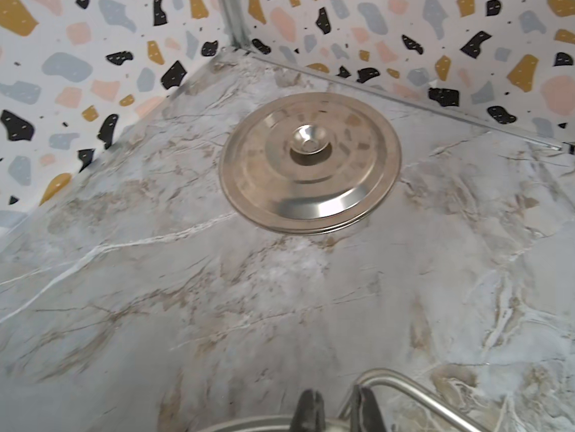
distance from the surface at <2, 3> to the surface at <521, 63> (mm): 660
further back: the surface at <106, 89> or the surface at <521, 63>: surface at <106, 89>
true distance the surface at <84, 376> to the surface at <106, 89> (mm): 381
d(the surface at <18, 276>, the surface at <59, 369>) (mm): 139
